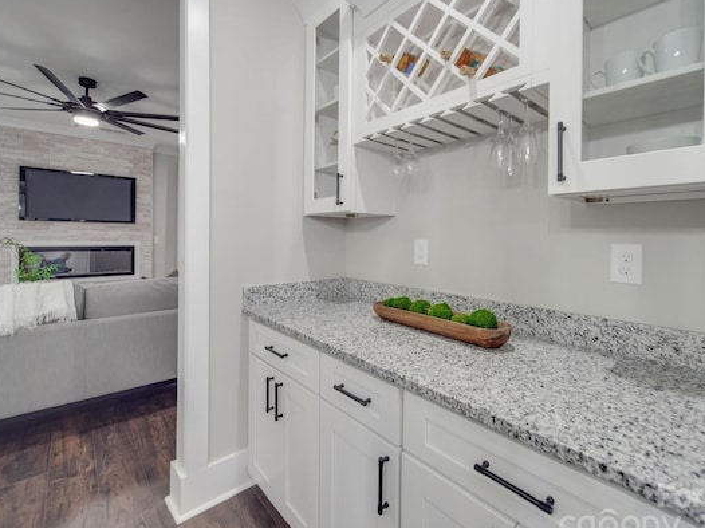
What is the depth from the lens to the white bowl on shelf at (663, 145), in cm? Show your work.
Opposite edges: (626, 148), (700, 138)
Real size across the view ≈ 17.2 cm
Size in pixels = sqrt((700 - 626)^2 + (148 - 138)^2) = 75 px
Focal length ≈ 350 px
Distance = focal length * real size / size in pixels = 350 * 17.2 / 75 = 80.3 cm
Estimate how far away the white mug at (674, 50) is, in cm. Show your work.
Opposite edges: (638, 59), (702, 44)
Real size across the view ≈ 14.9 cm
Size in pixels = sqrt((702 - 638)^2 + (59 - 44)^2) = 66 px
Distance = focal length * real size / size in pixels = 350 * 14.9 / 66 = 79.0 cm
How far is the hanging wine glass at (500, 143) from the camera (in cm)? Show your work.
Opposite edges: (499, 111), (502, 169)
Real size across the view ≈ 19.4 cm
Size in pixels = sqrt((502 - 499)^2 + (169 - 111)^2) = 58 px
Distance = focal length * real size / size in pixels = 350 * 19.4 / 58 = 117.1 cm
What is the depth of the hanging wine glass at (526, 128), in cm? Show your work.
Opposite edges: (526, 99), (529, 164)
Real size across the view ≈ 20.5 cm
Size in pixels = sqrt((529 - 526)^2 + (164 - 99)^2) = 65 px
Distance = focal length * real size / size in pixels = 350 * 20.5 / 65 = 110.4 cm
